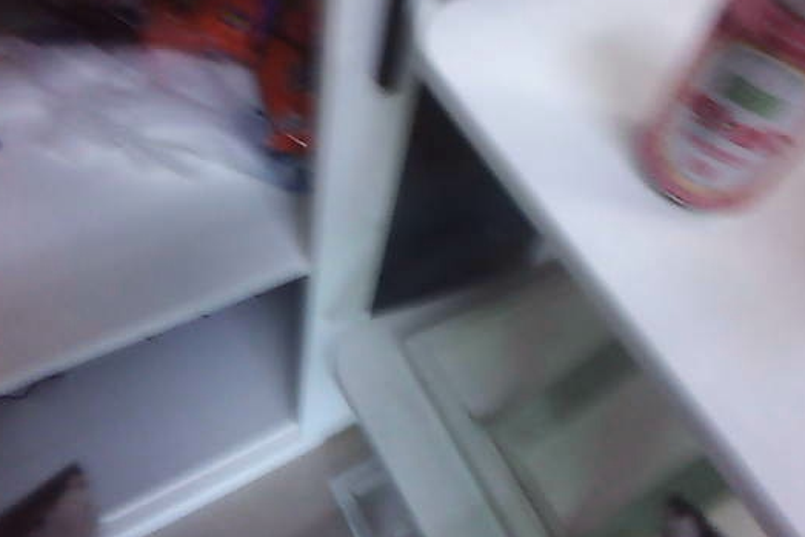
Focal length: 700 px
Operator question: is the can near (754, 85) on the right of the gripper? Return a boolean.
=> true
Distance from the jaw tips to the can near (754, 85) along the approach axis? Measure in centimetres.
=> 21.8
